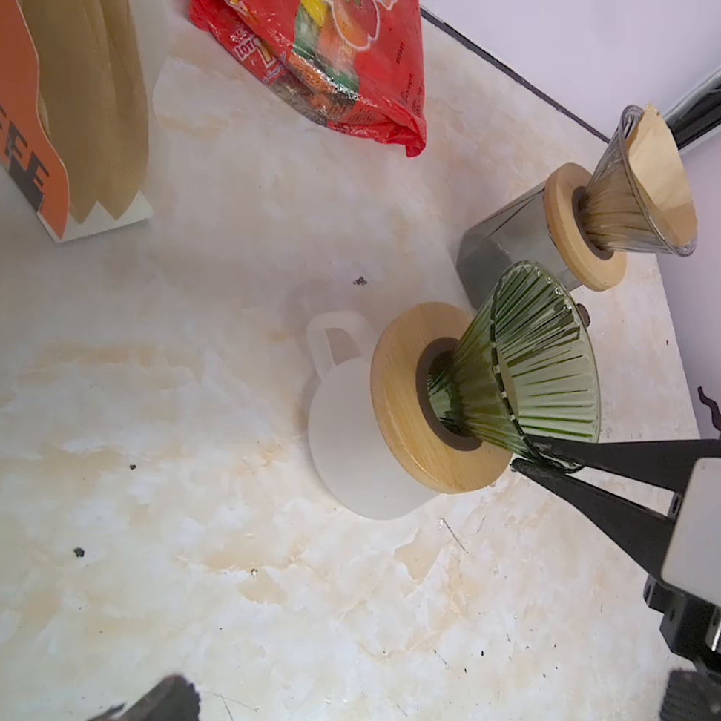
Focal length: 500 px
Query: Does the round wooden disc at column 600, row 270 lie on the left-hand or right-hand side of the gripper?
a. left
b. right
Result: b
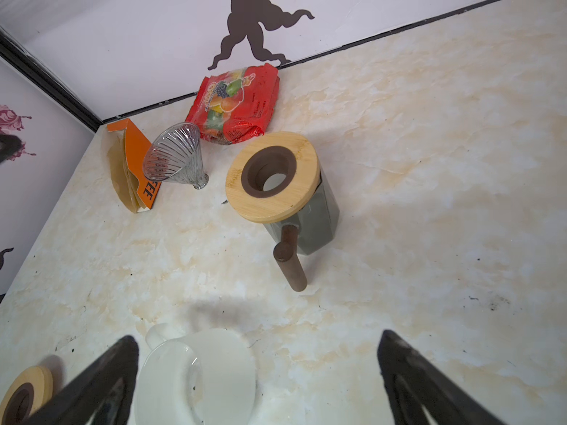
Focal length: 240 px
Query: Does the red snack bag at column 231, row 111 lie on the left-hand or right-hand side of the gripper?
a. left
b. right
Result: a
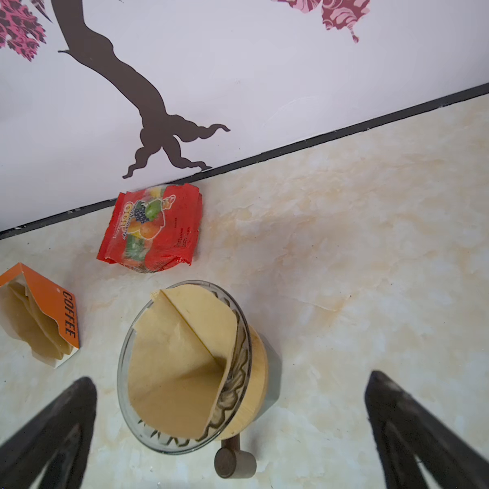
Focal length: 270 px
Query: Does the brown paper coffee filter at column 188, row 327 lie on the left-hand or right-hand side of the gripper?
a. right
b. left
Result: b
